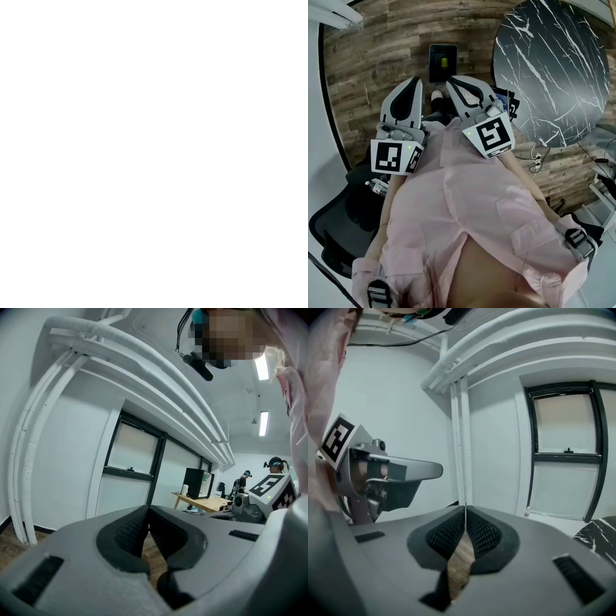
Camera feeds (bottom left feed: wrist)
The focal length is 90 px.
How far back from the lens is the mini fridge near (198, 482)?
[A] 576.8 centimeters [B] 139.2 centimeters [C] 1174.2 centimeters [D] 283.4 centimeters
B
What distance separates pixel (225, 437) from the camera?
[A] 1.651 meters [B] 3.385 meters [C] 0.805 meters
A
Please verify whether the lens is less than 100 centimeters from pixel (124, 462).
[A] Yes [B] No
B
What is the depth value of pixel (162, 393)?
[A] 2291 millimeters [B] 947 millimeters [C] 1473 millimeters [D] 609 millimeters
B
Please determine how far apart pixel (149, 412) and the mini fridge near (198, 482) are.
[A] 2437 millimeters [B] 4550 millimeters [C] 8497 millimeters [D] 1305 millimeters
D
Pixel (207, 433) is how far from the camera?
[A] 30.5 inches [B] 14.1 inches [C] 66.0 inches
C
